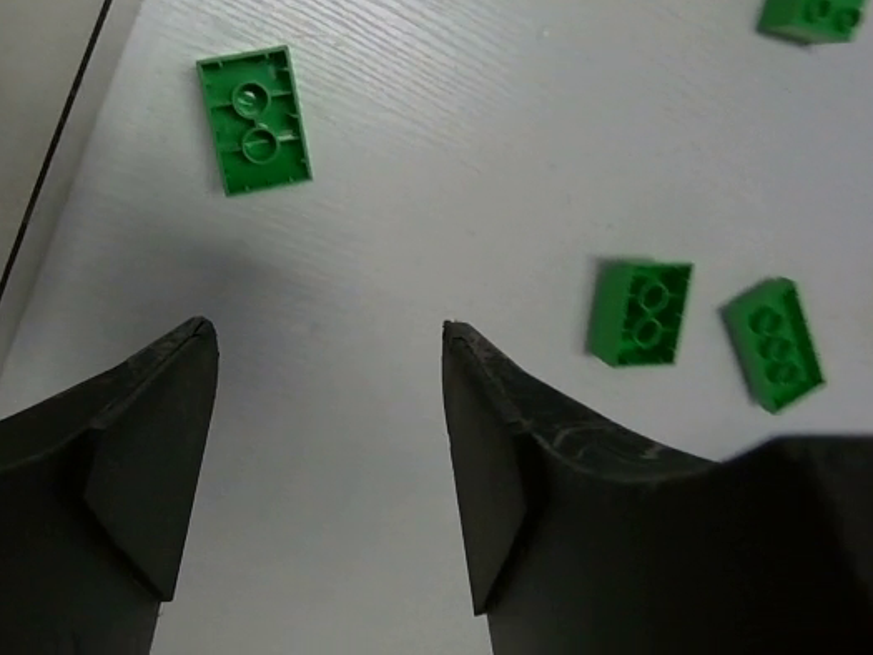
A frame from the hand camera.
**Question:** Turned a quarter turn clockwise, would the small green plastic brick at pixel column 250, row 88 sit above the dark green lego at pixel column 641, row 296 in the picture? Return JSON.
**Answer:** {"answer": "yes"}

**Question:** In the camera image, is it false that the dark green lego at pixel column 641, row 296 isn't on the small green plastic brick at pixel column 250, row 88's right? Return JSON.
**Answer:** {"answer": "yes"}

**Question:** Trimming the picture strip by strip from its top, does the small green plastic brick at pixel column 250, row 88 survive longer than the dark green lego at pixel column 641, row 296? Return JSON.
**Answer:** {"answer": "no"}

